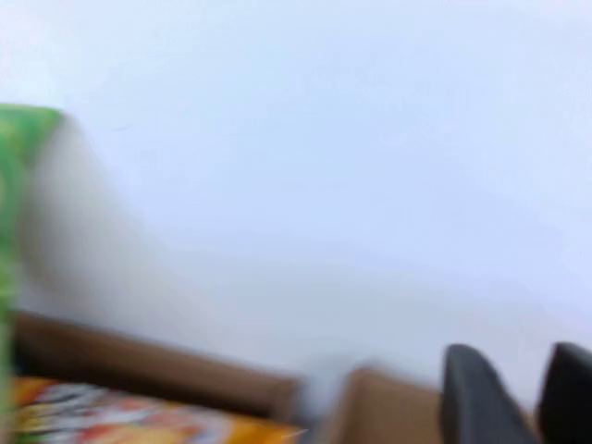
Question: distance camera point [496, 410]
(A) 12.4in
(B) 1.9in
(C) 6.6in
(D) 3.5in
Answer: D

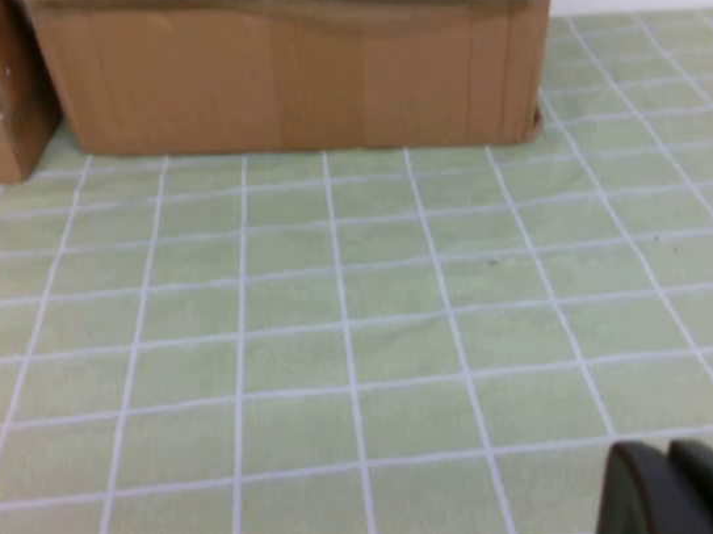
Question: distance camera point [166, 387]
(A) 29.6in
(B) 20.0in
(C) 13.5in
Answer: C

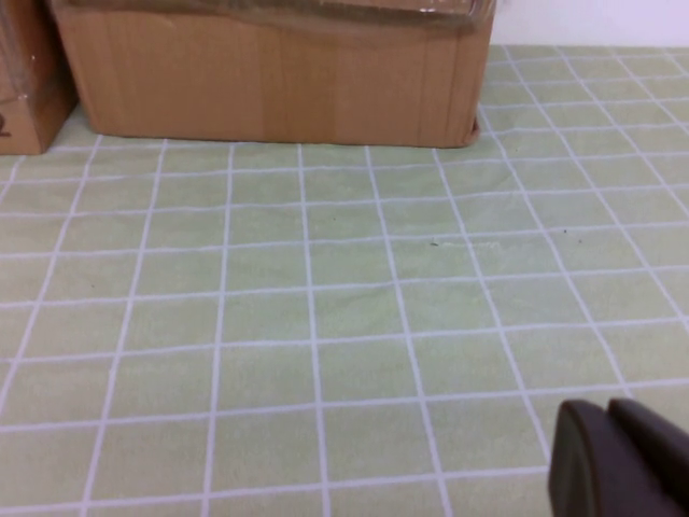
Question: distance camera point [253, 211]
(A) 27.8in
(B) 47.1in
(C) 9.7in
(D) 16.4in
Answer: D

